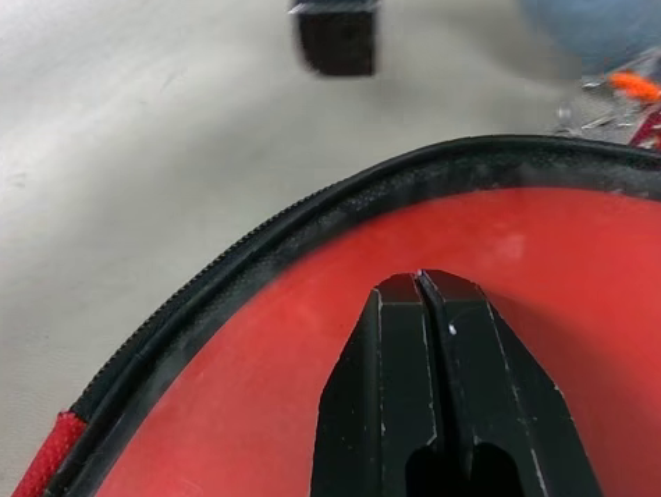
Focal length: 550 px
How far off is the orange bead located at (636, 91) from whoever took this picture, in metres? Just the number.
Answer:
0.124
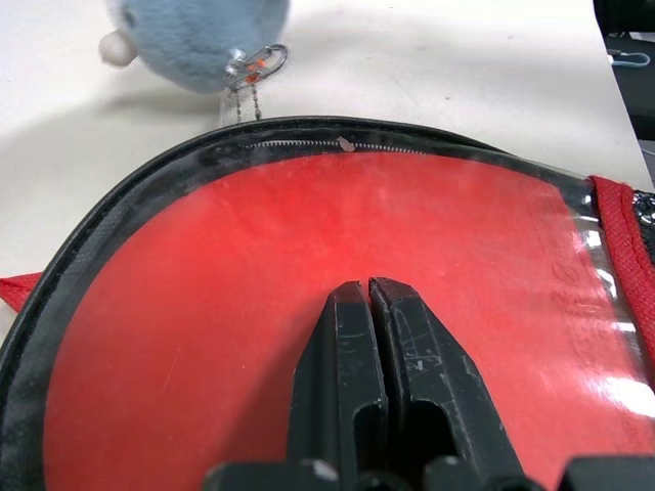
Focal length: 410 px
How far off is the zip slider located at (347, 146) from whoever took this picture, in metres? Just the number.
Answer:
0.145
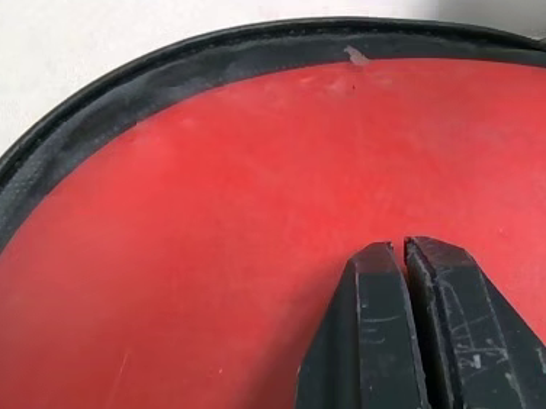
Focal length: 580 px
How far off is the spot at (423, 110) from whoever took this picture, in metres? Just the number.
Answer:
0.131
